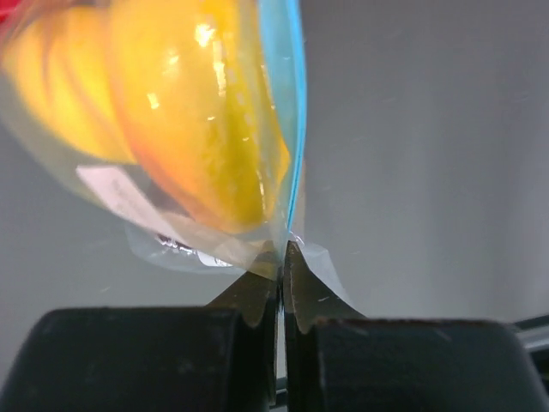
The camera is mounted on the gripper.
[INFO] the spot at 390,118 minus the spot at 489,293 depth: -3.4 inches
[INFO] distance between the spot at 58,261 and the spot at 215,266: 4.7 inches
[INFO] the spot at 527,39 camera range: 9.7 inches
